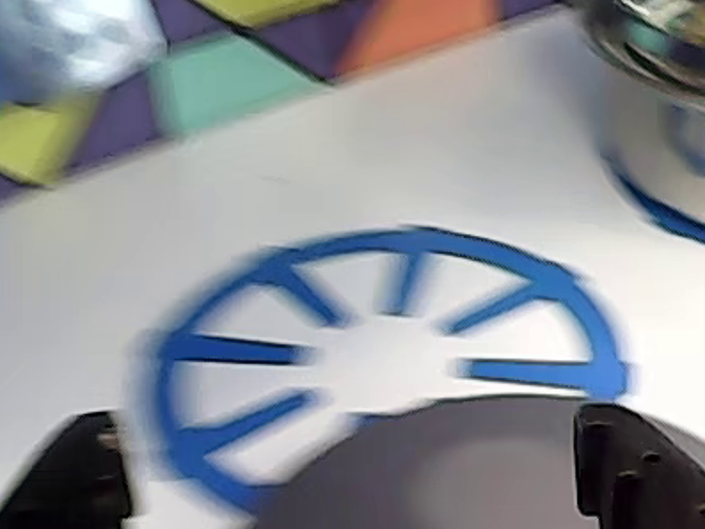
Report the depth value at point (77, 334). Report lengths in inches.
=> 10.3 in
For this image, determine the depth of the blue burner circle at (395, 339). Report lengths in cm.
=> 24.7 cm
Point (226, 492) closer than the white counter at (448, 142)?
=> yes
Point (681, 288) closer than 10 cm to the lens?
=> no
